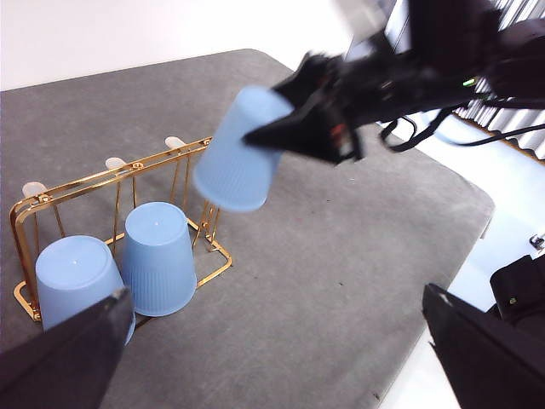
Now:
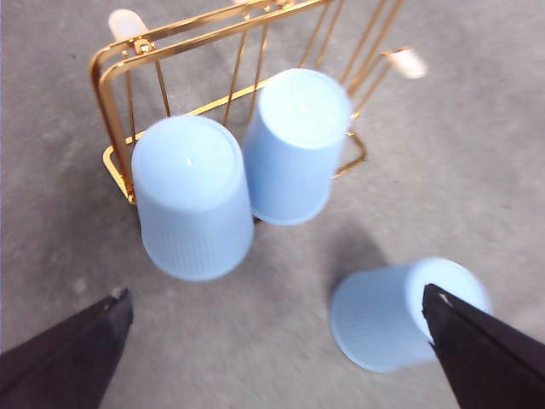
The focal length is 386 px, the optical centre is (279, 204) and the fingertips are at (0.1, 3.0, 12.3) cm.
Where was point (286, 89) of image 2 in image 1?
[143, 214]
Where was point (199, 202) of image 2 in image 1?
[82, 282]
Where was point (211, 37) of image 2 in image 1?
[93, 188]
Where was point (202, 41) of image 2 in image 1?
[86, 191]
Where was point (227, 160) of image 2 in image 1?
[101, 257]
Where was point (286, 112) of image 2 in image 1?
[144, 227]
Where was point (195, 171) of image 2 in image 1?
[78, 265]
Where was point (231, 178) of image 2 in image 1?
[104, 266]
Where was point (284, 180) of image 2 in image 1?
[150, 273]
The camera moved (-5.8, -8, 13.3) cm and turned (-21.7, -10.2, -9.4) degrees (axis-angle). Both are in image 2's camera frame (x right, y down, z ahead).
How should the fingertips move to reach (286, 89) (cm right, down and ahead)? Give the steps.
Match in image 1: (143, 214)
Lens distortion: small
Corrected for the turn = (143, 214) rotated by (21.7, 10.2, 9.4) degrees = (222, 47)
Shift in x = 222 - 286 = -64 px
Pixels from centre = 222 - 279 = -57 px
Depth = (focal length * move right - pixels from centre * move ahead) / shift = (386 * (-5.8) - (-57) * 13.3) / (-64) = (-2238.8 - (-758.1)) / (-64) = -1480.7 / (-64) = 23.1 cm
Right of the camera = (x - centre x) * depth / focal length = (286 - 279) * 23.1 / 386 = 0.4 cm
Down from the camera = (y - centre y) * depth / focal length = (89 - 204) * 23.1 / 386 = -6.9 cm
Offset = (right, down, depth) - fingertips = (0.4, -6.9, 23.1) - (0.1, 3.0, 12.3) = (0.3, -9.9, 10.8) cm
Is that point where the fingertips would close? no
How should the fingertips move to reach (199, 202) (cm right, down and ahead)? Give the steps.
Match in image 1: (82, 282)
Lens distortion: small
Corrected for the turn = (82, 282) rotated by (21.7, 10.2, 9.4) degrees = (163, 108)
Shift in y = 108 - 202 = -94 px
Pixels from centre = 108 - 204 = -96 px
Depth = (focal length * move down - pixels from centre * move ahead) / shift = (386 * (-8) - (-96) * 13.3) / (-94) = (-3088 - (-1276.8)) / (-94) = -1811.2 / (-94) = 19.3 cm
Right of the camera = (x - centre x) * depth / focal length = (199 - 279) * 19.3 / 386 = -4.0 cm
Down from the camera = (y - centre y) * depth / focal length = (202 - 204) * 19.3 / 386 = -0.1 cm
Offset = (right, down, depth) - fingertips = (-4.0, -0.1, 19.3) - (0.1, 3.0, 12.3) = (-4.1, -3.1, 7.0) cm
Is that point where the fingertips would close? no
